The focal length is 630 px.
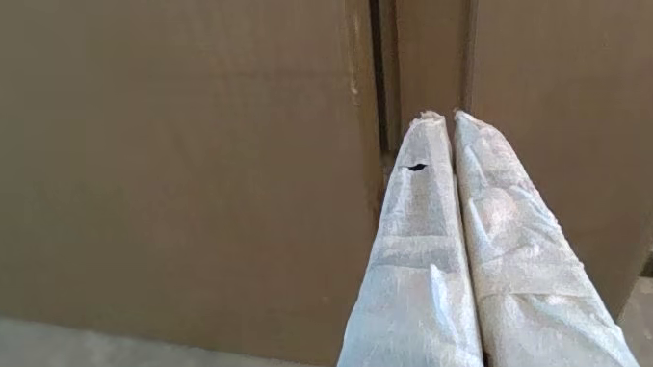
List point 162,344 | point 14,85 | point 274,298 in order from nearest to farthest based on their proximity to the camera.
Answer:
point 14,85, point 274,298, point 162,344

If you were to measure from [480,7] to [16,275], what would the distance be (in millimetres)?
647

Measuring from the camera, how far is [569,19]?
0.403 metres

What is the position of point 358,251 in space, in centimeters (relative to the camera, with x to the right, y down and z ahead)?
(3.2, 6.3, 57.8)

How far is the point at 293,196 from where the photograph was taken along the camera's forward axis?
53.5 centimetres

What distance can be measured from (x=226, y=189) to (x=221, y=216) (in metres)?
0.044

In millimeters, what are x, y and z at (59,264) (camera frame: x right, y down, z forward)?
(-295, 90, 738)

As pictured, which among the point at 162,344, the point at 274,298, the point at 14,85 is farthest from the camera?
the point at 162,344

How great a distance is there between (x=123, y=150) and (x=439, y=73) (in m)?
0.269

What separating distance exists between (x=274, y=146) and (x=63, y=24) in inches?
6.60

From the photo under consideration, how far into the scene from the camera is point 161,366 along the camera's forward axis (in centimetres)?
83.6

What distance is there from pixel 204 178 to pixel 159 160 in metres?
0.040

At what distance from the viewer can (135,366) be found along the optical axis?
2.746 feet

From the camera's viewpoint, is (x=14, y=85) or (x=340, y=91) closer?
(x=340, y=91)

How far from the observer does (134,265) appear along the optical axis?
2.301 feet

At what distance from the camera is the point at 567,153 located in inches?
19.70

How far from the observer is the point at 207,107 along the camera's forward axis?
0.475 meters

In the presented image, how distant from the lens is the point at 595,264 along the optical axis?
60.7 centimetres

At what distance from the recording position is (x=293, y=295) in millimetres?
672

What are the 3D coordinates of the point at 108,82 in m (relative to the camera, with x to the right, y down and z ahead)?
(-0.159, -0.075, 0.480)

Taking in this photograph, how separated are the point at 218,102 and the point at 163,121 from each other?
5.8 centimetres

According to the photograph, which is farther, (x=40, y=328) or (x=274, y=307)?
(x=40, y=328)

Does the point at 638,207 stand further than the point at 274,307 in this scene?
No
